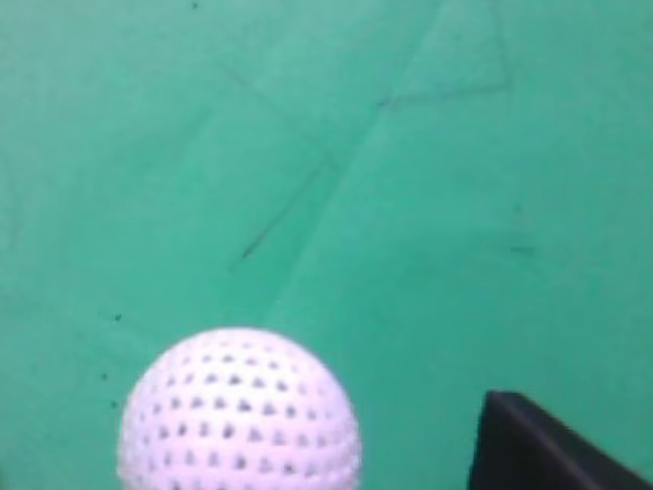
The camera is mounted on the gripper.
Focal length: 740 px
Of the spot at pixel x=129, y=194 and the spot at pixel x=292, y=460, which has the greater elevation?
The spot at pixel x=292, y=460 is higher.
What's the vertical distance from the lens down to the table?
It's 154 mm up.
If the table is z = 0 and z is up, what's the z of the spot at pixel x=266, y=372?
It's 40 mm up.
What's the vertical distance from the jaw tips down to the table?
I'd estimate 31 mm.
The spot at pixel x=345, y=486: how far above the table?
Its height is 39 mm.
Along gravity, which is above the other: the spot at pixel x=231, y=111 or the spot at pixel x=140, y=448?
It's the spot at pixel x=140, y=448.
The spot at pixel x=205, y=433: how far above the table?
Its height is 43 mm.
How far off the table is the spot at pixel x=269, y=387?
Its height is 42 mm.
